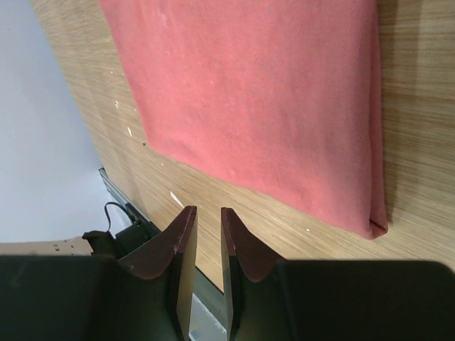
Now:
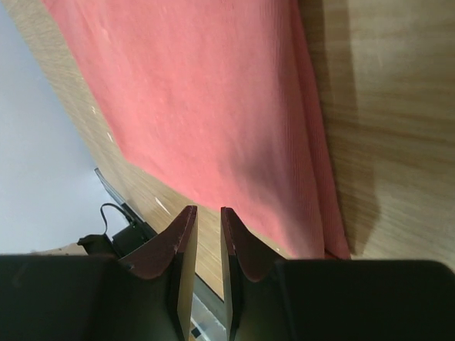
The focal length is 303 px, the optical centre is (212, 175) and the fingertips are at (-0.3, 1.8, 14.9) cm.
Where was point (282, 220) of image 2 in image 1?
[328, 189]
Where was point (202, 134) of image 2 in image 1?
[252, 112]
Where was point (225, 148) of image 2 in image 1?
[277, 124]
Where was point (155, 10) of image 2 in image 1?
out of view
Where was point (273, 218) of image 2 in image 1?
[316, 191]
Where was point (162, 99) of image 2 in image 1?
[212, 81]
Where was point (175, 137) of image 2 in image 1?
[220, 117]
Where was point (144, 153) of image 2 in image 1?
[175, 139]
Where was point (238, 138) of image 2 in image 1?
[295, 113]
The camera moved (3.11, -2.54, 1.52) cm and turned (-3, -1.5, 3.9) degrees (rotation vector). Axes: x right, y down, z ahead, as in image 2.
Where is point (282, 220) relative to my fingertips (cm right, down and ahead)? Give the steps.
In image 1: (328, 189)
Lens distortion: small
Without the rotation = (328, 189) rotated by (3, 1.5, -3.9) degrees = (337, 165)
Disparity in x = 337 - 282 = 55 px
Pixels from centre = 337 - 212 = 125 px
Depth = (focal length · move right - pixels from centre · move ahead) / disparity = (303 · 3.11 - 125 · 1.52) / 55 = (942.33 - 190) / 55 = 752.33 / 55 = 13.7 cm
Right of the camera = (x - centre x) · depth / focal length = (282 - 212) · 13.7 / 303 = 3.2 cm
Down from the camera = (y - centre y) · depth / focal length = (220 - 175) · 13.7 / 303 = 2.0 cm
Offset = (right, down, depth) - fingertips = (3.2, 2.0, 13.7) - (-0.3, 1.8, 14.9) = (3.5, 0.2, -1.2) cm
Between the fingers? maybe
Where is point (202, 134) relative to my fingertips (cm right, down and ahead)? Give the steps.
In image 1: (252, 112)
Lens distortion: small
Without the rotation = (252, 112) rotated by (3, 1.5, -3.9) degrees = (256, 92)
Disparity in x = 256 - 202 = 54 px
Pixels from centre = 256 - 212 = 44 px
Depth = (focal length · move right - pixels from centre · move ahead) / disparity = (303 · 3.11 - 44 · 1.52) / 54 = (942.33 - 66.88) / 54 = 875.45 / 54 = 16.2 cm
Right of the camera = (x - centre x) · depth / focal length = (202 - 212) · 16.2 / 303 = -0.5 cm
Down from the camera = (y - centre y) · depth / focal length = (134 - 175) · 16.2 / 303 = -2.2 cm
Offset = (right, down, depth) - fingertips = (-0.5, -2.2, 16.2) - (-0.3, 1.8, 14.9) = (-0.2, -4.0, 1.3) cm
Between the fingers? no
